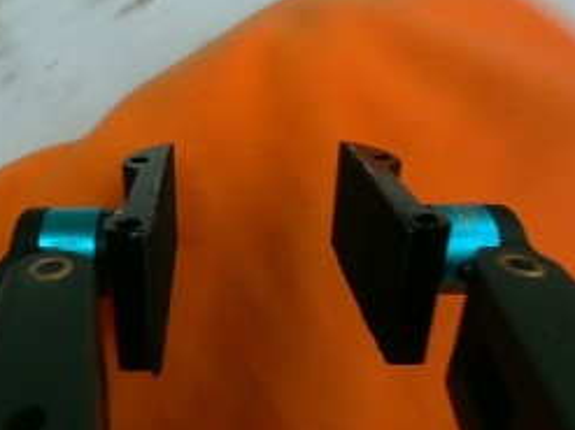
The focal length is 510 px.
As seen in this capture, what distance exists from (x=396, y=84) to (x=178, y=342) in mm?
99

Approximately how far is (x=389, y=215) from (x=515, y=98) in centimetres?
9.4

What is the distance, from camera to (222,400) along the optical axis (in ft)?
0.42

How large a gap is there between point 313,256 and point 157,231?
2.37 inches

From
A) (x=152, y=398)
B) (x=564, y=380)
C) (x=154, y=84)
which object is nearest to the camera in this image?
(x=564, y=380)

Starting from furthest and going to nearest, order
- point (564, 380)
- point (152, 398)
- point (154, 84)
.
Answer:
point (154, 84) → point (152, 398) → point (564, 380)

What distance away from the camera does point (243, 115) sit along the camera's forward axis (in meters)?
0.15

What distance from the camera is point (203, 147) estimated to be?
0.458ft

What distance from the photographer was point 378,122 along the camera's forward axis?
0.15 m

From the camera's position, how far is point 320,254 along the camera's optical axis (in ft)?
0.44

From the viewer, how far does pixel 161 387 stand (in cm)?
12.0

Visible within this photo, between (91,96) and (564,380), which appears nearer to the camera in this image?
(564,380)

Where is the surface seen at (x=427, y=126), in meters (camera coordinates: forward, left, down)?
(0.158, -0.041, -0.026)

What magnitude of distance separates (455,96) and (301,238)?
67 mm

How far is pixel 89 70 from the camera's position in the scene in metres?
0.16

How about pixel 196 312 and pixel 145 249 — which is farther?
pixel 196 312

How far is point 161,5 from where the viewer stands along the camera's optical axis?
0.588ft

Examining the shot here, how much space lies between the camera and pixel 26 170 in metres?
0.12

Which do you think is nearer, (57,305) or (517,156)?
(57,305)

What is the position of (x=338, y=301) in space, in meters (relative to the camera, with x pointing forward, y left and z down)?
(0.134, -0.013, 0.022)

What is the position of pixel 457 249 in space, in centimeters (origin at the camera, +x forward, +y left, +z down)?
(8.4, -2.6, 0.5)

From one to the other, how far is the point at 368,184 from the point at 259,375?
0.06m

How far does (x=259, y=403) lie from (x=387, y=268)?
6.0 centimetres
